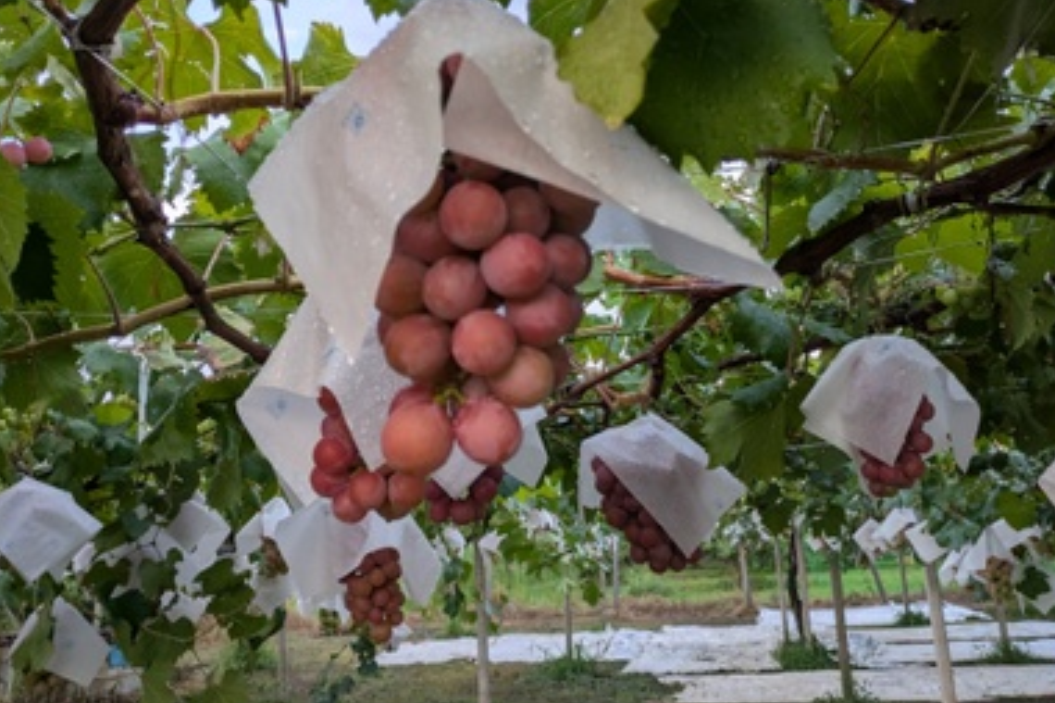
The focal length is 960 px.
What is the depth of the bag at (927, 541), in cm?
420.0
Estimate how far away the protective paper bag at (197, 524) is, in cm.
260.0
